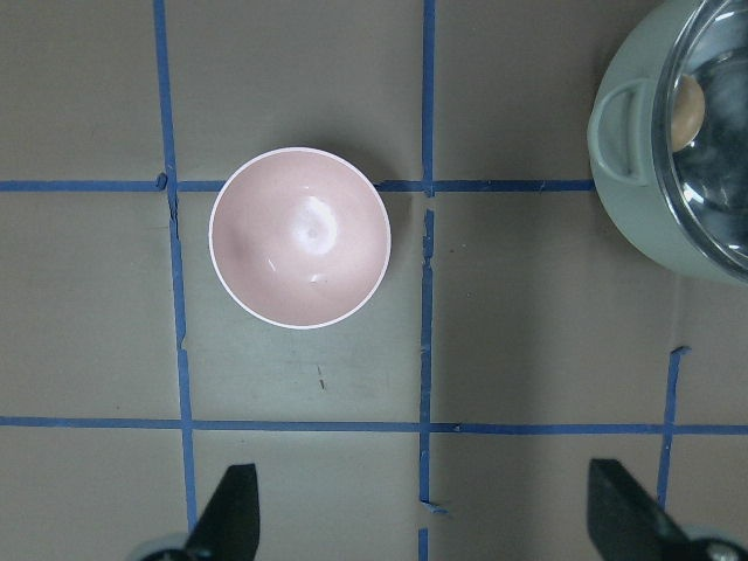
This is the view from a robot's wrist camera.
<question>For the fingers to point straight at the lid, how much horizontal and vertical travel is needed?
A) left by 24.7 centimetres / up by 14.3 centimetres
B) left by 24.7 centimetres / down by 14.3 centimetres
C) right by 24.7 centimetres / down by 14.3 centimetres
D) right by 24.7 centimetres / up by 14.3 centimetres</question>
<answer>D) right by 24.7 centimetres / up by 14.3 centimetres</answer>
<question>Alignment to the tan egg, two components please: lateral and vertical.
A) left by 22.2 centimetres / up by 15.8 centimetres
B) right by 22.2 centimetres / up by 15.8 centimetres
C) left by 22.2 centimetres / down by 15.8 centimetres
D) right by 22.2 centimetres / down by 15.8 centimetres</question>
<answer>B) right by 22.2 centimetres / up by 15.8 centimetres</answer>
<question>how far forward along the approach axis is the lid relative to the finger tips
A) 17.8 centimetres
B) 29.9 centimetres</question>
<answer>B) 29.9 centimetres</answer>
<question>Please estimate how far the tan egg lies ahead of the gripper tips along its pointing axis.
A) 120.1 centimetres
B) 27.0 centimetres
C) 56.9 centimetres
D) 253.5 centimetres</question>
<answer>B) 27.0 centimetres</answer>
